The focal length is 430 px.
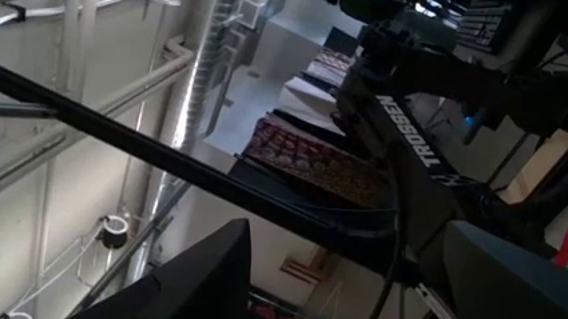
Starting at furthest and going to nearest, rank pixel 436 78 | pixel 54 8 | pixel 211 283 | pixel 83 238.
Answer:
pixel 83 238 → pixel 54 8 → pixel 436 78 → pixel 211 283

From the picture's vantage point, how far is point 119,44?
150.18 inches

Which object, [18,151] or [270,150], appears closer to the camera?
[18,151]

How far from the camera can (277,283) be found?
18.189 feet

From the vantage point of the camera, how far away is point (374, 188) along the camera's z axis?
408.5cm

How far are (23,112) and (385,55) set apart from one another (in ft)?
2.046

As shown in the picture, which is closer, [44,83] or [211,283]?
[211,283]

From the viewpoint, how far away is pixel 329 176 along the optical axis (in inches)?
161.64

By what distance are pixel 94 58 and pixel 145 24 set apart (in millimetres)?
743

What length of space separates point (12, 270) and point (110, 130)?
350.4cm

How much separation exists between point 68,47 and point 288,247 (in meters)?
3.453

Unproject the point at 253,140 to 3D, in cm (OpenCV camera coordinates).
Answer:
(-28.8, -17.9, 424.4)

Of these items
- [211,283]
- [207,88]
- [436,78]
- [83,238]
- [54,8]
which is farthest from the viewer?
[207,88]

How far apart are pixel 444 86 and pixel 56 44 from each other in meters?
3.180

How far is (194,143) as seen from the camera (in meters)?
5.713

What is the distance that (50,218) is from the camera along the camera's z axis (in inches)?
150.35

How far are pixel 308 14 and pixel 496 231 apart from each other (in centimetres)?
562.4

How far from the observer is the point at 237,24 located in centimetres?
533.6

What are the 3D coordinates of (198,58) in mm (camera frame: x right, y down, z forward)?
(-943, -1129, 4934)

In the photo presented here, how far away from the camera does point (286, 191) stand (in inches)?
152.93

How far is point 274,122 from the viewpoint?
451.0 cm

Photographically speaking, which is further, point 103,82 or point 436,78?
point 103,82

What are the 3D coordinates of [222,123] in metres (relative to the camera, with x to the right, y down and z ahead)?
(-0.781, -0.463, 5.702)
